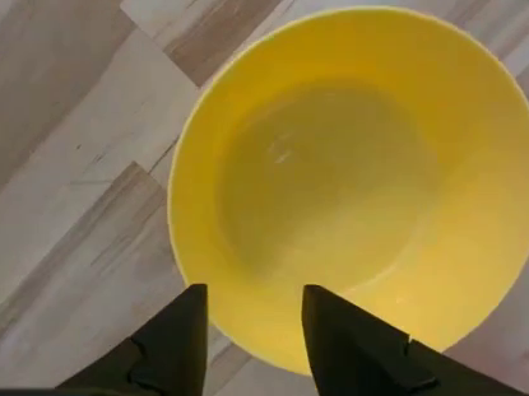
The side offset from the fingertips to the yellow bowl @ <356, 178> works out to 50 mm to the right.
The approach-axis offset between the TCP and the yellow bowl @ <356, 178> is 80 mm.
